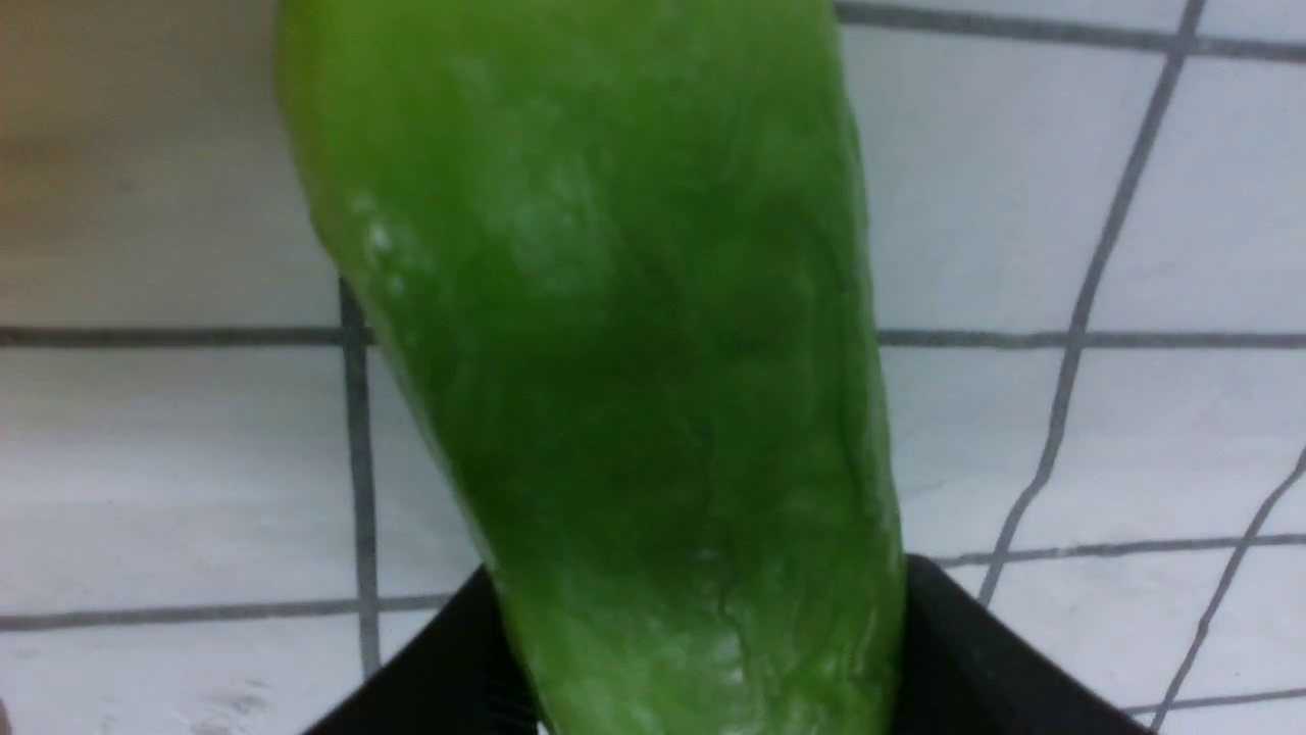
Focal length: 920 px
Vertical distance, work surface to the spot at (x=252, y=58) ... 0 inches
